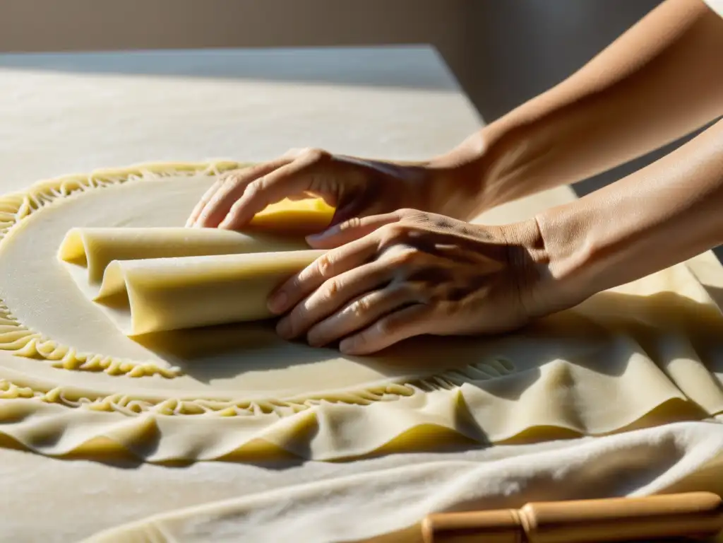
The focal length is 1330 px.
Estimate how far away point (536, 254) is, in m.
0.841
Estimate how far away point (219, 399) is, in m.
0.774
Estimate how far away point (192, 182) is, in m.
1.027
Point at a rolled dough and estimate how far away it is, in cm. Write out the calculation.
Position in the image: (182, 272)
Edge pixels: (73, 276), (321, 252)
Apparent size = sqrt((321 - 73)^2 + (276 - 252)^2) = 249 px
Physical size ≈ 15.5 cm
Distance from the camera = focal length * physical size / apparent size = 1330 * 15.5 / 249 = 82.8 cm
